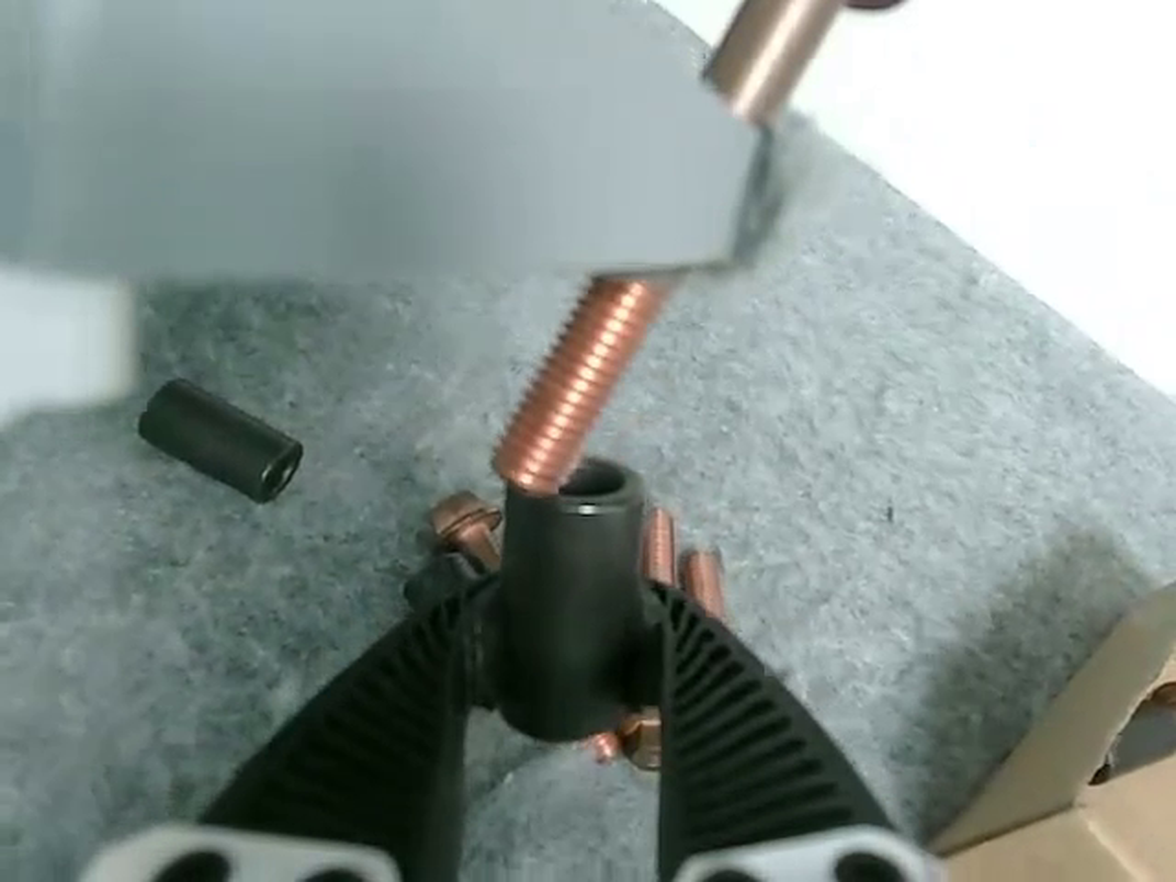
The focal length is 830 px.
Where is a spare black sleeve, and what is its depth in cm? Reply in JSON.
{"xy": [223, 443], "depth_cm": 19.5}
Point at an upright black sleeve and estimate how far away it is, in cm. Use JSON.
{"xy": [572, 588], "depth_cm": 11.2}
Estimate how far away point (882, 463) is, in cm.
29.3
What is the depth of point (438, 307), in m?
0.26
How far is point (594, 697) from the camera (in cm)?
11.7
